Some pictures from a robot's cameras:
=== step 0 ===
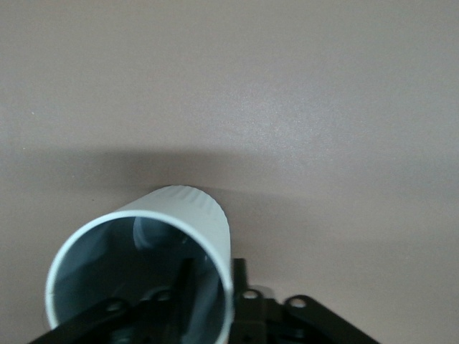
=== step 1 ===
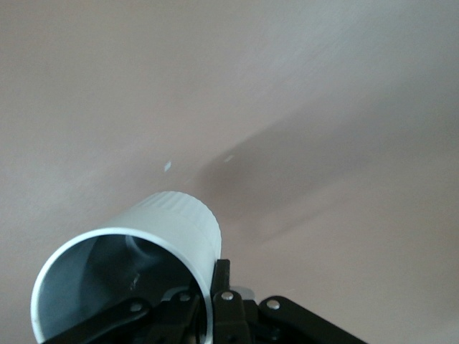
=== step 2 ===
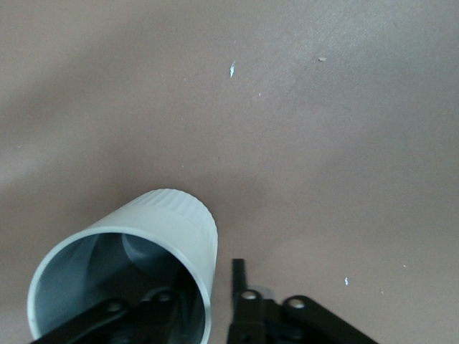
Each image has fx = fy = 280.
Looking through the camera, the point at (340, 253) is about 212 mm away.
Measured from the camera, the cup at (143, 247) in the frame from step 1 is 205 mm away.
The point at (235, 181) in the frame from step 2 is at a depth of 206 mm.
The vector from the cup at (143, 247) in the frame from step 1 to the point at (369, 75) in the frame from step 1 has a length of 254 mm.
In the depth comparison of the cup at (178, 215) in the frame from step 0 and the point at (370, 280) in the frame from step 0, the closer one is the cup at (178, 215) in the frame from step 0.
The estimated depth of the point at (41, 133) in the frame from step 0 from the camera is 203 mm.
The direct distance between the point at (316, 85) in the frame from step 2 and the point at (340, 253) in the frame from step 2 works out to 127 mm.
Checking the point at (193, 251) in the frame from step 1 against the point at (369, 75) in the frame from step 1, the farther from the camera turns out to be the point at (369, 75) in the frame from step 1.
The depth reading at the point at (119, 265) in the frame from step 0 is 174 mm.
